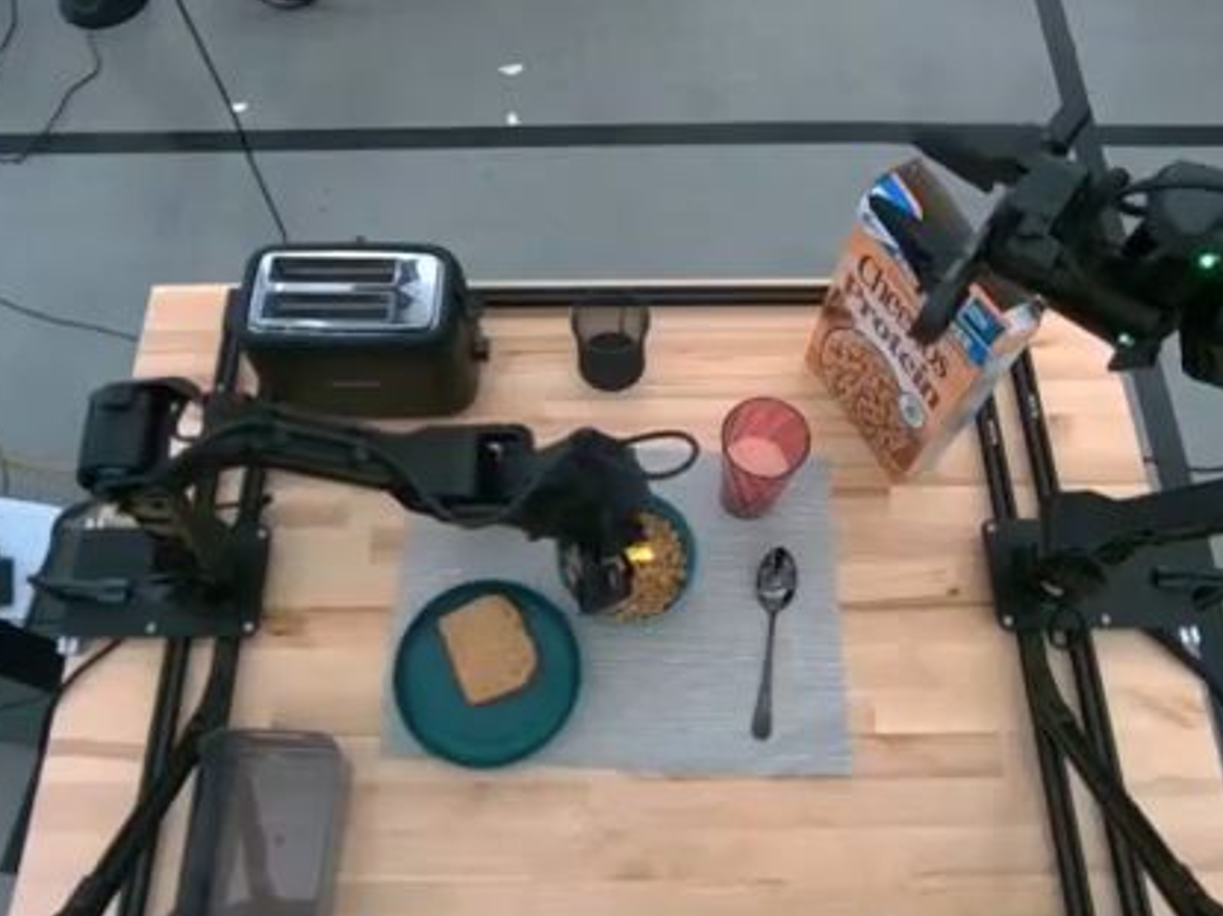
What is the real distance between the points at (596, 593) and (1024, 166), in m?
0.493
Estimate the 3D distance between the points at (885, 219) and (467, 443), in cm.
37.0
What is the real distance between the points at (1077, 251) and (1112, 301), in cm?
3.9
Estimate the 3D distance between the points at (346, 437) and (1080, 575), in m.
0.704
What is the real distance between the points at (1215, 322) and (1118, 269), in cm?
6.4
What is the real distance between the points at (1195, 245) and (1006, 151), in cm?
14.0
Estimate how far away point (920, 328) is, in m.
0.614
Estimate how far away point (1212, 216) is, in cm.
52.0
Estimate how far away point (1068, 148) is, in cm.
61.3
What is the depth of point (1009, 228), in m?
0.578
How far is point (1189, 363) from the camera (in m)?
0.615
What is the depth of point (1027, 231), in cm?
55.3
